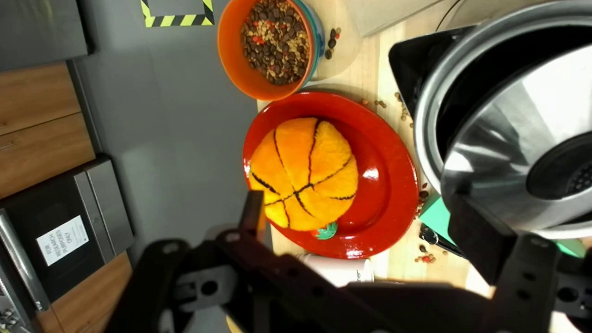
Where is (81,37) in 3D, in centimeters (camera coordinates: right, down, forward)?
(-123.1, -74.0, 194.6)

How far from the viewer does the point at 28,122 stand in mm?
1928

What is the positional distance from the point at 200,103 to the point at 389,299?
1924 millimetres

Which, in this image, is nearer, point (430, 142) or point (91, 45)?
point (430, 142)

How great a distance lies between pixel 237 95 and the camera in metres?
1.754

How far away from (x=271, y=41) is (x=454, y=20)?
0.201m

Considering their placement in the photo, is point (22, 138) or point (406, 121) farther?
point (22, 138)

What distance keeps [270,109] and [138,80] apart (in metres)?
1.854

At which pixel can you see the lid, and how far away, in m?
(500,153), 0.167 m

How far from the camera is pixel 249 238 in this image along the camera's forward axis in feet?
0.372

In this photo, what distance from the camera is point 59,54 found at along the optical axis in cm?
186.1

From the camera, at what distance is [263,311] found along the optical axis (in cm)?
9.5

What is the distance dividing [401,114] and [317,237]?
21.1cm

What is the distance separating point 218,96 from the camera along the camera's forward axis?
1.812 meters

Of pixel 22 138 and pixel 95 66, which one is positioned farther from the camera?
pixel 95 66

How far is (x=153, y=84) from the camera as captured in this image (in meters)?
1.980

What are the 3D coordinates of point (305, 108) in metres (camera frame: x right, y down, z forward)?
(0.011, -0.075, 0.443)

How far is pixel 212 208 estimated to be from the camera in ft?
7.348
